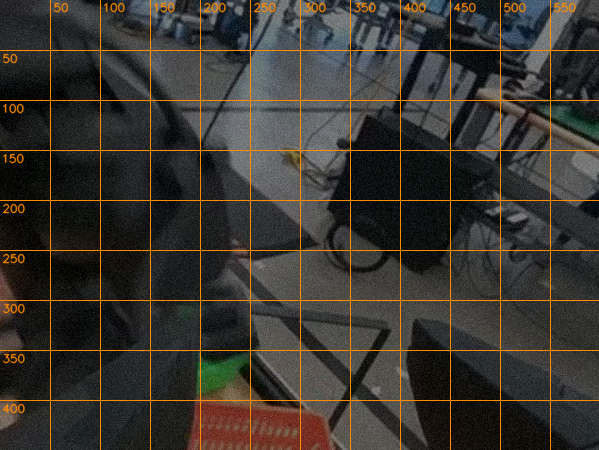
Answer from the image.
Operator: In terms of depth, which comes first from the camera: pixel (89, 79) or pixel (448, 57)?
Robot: pixel (89, 79)
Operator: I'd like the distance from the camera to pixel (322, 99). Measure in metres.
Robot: approx. 4.57 m
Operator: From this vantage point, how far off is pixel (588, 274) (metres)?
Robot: approx. 3.08 m
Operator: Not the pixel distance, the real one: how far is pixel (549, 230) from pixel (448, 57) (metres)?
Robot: approx. 1.09 m
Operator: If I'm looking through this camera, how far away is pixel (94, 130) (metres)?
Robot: approx. 0.22 m
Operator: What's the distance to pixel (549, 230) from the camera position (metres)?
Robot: approx. 3.05 m
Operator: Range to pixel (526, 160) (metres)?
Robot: approx. 3.21 m
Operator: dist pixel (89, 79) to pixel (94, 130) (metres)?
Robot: approx. 0.03 m
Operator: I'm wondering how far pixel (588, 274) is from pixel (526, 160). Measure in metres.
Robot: approx. 0.71 m
